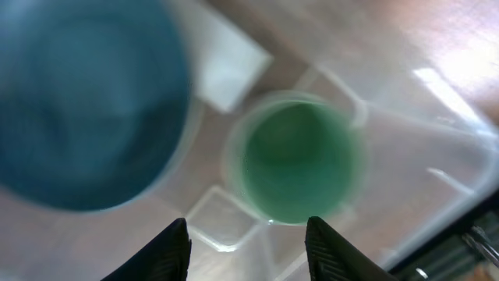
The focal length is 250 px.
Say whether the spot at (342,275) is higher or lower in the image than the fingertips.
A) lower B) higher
A
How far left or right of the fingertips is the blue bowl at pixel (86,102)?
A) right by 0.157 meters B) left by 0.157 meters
B
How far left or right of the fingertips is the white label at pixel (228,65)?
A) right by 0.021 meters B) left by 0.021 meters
B
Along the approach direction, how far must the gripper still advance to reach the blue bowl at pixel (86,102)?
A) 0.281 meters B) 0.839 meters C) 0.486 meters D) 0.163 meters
D
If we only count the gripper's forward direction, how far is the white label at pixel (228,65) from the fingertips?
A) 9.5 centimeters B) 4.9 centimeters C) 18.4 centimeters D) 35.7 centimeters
C
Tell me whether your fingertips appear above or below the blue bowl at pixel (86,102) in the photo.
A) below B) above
A
